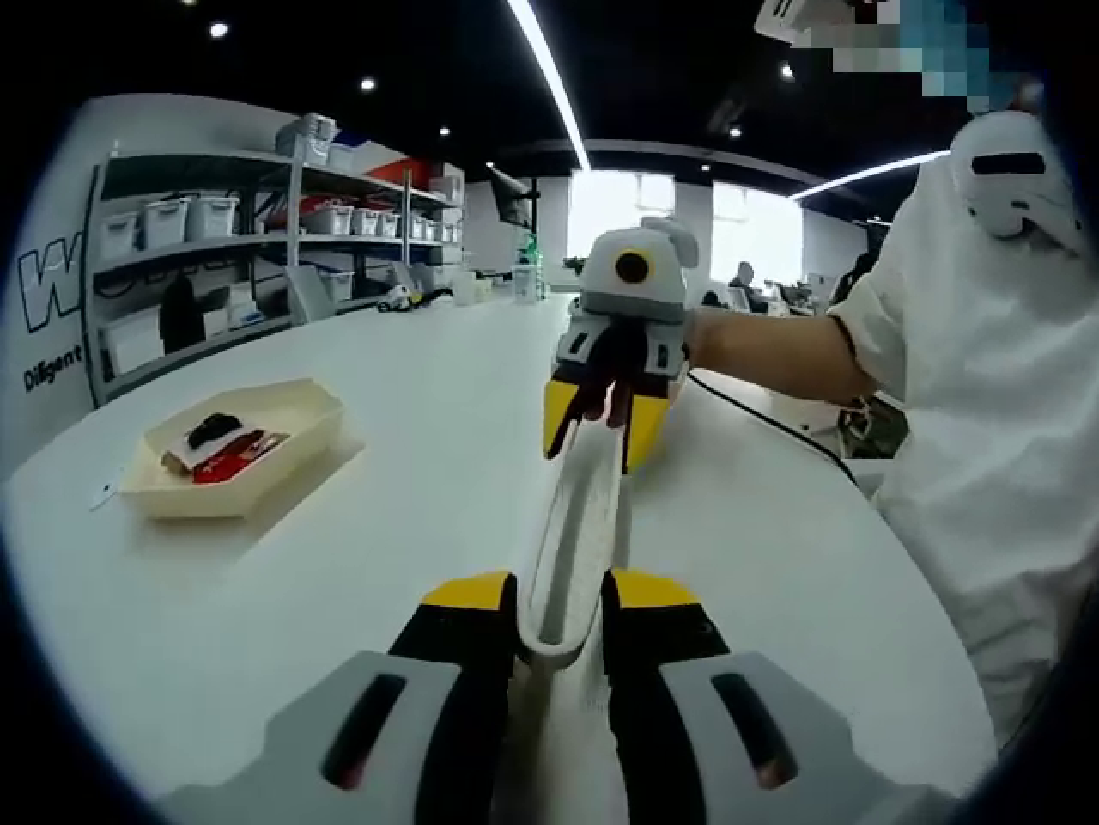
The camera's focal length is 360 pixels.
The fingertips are 24 millimeters off the table.
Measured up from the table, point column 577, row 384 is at 50 millimeters.
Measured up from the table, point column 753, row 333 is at 75 millimeters.
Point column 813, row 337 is 82 millimeters above the table.
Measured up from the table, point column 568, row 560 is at 0 millimeters.
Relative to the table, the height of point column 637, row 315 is 86 millimeters.
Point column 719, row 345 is 58 millimeters above the table.
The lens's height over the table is 118 millimeters.
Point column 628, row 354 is 57 millimeters above the table.
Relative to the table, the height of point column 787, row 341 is 73 millimeters.
